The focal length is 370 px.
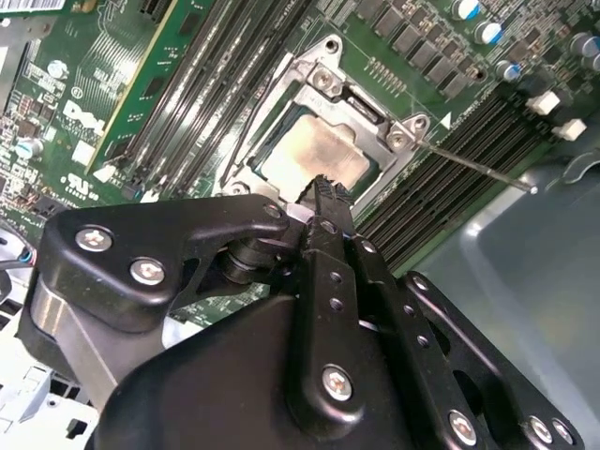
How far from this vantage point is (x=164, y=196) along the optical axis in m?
0.190

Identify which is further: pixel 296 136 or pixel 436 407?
pixel 296 136

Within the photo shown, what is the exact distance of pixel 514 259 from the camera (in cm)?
17.7

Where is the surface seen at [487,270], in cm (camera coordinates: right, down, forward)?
(9.5, 2.4, 18.4)

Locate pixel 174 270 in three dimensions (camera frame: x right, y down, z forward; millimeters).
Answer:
(-24, 9, 73)

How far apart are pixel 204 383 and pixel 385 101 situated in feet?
0.502

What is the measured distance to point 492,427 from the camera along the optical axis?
3.37 inches

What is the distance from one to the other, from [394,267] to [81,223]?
18.5 cm

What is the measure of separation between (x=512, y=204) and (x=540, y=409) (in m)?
0.134

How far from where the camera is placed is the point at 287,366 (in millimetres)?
68

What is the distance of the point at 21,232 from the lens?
21.5 centimetres

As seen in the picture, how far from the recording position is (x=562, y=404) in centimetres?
12.7

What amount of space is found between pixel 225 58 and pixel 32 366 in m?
0.222

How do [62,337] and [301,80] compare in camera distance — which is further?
[301,80]

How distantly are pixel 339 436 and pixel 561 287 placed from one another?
13.7 cm

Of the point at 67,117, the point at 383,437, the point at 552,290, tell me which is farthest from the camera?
the point at 67,117

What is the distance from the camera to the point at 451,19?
0.155 meters

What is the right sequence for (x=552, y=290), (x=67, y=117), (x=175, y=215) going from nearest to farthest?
1. (x=175, y=215)
2. (x=552, y=290)
3. (x=67, y=117)

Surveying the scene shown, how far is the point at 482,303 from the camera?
17.6cm

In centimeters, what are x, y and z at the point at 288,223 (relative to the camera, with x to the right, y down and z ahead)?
(-0.3, 0.0, 11.5)

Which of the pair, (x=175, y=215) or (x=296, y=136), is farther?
(x=296, y=136)

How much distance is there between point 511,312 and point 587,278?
0.032 m

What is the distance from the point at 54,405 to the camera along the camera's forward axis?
0.585 feet
